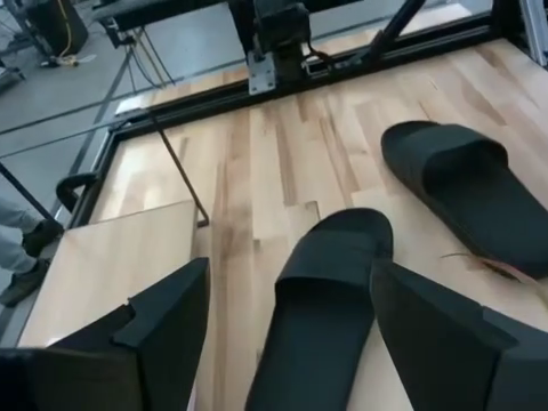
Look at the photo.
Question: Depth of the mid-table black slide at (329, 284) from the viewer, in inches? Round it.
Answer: Roughly 14 in from the viewpoint.

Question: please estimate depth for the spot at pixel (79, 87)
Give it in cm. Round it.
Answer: Its depth is about 346 cm.

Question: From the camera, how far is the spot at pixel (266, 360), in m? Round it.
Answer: It's roughly 0.33 m from the lens.

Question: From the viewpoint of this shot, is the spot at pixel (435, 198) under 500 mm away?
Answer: Yes

